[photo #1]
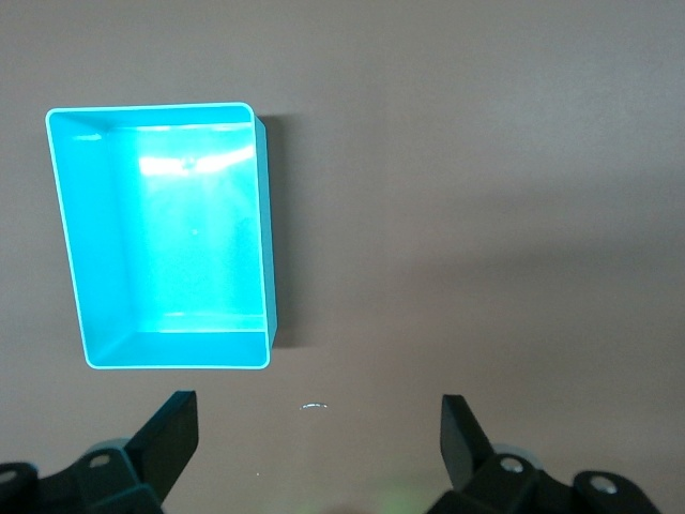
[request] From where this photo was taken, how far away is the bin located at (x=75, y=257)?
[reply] Around 0.511 metres
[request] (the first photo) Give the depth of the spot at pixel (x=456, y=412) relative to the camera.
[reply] Around 0.134 metres
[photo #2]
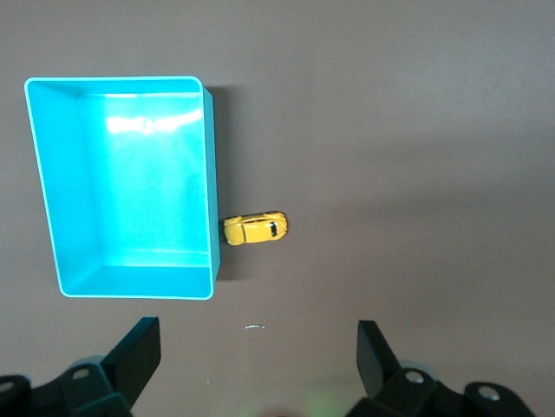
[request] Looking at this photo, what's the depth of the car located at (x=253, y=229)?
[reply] Around 0.556 metres
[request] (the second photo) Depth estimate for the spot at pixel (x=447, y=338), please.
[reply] Around 0.635 metres
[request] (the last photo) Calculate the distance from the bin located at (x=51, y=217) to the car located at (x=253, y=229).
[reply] Around 0.302 metres
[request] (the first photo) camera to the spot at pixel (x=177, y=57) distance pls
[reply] Around 0.545 metres
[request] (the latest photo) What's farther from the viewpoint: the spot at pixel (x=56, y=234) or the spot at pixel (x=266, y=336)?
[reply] The spot at pixel (x=266, y=336)
